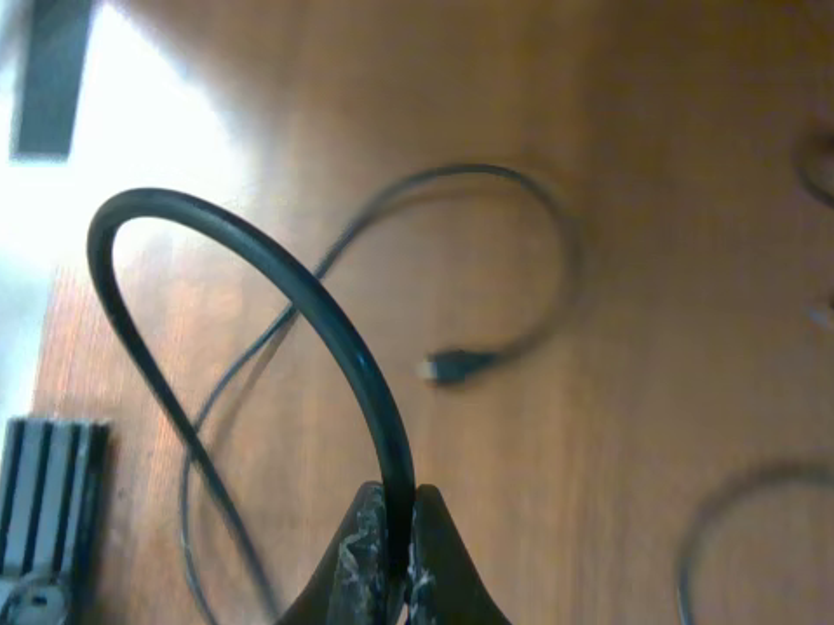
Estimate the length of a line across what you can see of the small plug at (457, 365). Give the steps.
True span: about 5.6 cm
Endpoints: (418, 372), (497, 359)
Apparent span = sqrt((497 - 418)^2 + (372 - 359)^2) = 80 px
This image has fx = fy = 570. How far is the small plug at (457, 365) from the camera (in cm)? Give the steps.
Distance = focal length * true span / apparent span = 570 * 5.6 / 80 = 39.9 cm
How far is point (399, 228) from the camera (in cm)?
41.3
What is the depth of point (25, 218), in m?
0.428
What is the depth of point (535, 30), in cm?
43.3
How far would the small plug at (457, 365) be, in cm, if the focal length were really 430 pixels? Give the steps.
Distance = focal length * true span / apparent span = 430 * 5.6 / 80 = 30.1 cm
